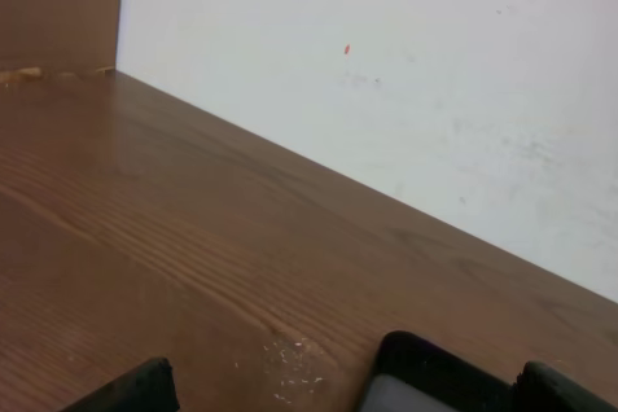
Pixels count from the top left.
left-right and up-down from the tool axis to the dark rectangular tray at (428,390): Right 6cm and down 18cm
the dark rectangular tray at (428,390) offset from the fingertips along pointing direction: 17cm
